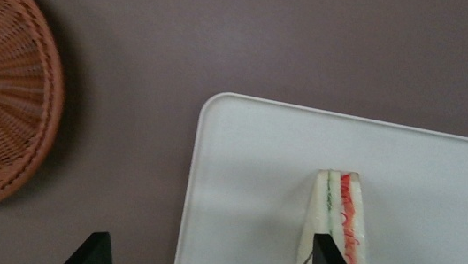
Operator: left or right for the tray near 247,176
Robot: Right.
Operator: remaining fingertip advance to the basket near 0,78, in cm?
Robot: About 26.6 centimeters.
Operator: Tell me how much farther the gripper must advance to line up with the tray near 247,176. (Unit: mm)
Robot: About 248 millimeters.
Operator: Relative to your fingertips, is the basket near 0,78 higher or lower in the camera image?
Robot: Higher.
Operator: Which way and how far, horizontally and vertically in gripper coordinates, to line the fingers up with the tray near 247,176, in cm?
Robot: Right by 2.2 centimeters, down by 4.8 centimeters.
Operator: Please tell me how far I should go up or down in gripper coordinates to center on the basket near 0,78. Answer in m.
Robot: Up by 0.069 meters.
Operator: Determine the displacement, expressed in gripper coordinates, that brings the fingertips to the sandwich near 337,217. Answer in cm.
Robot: Right by 12.3 centimeters, down by 8.4 centimeters, forward by 21.0 centimeters.
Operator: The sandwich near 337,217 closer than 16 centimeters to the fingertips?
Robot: Nope.
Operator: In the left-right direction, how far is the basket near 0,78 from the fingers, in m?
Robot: Left by 0.277 meters.
